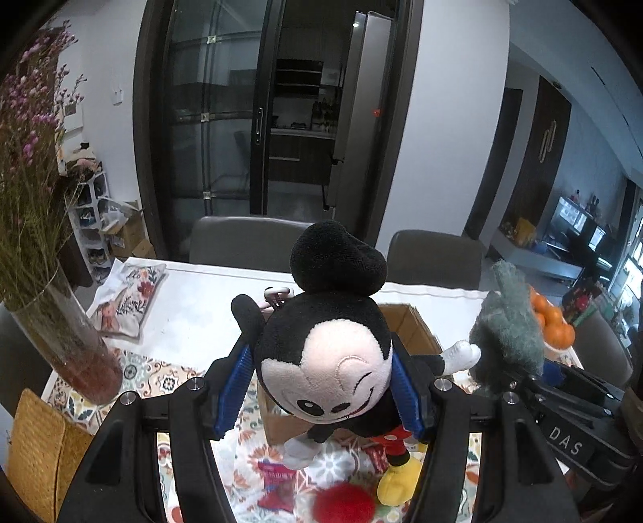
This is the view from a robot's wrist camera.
What is the depth value of the point at (196, 198)? Answer in a sentence.
Answer: It's about 1457 mm away.
What is the depth value of the cardboard box near (406, 326)? Answer in a sentence.
Answer: It's about 375 mm away.
What is the depth value of the mouse plush near (326, 362)? Answer in a sentence.
Answer: It's about 79 mm away.
What is the depth value of the point at (302, 186)? Answer in a sentence.
Answer: It's about 3174 mm away.
What is the depth value of the point at (197, 135)? Answer in a sentence.
Answer: It's about 1192 mm away.
What is the depth value of the point at (387, 116)? Answer in a sentence.
Answer: It's about 1122 mm away.
Need to know the nearer one: the point at (396, 353) or the point at (371, 219). Tell me briefly.
Answer: Should be the point at (396, 353).
At what distance from the camera does the point at (215, 160) appear? Tell me briefly.
Answer: 1310 mm.
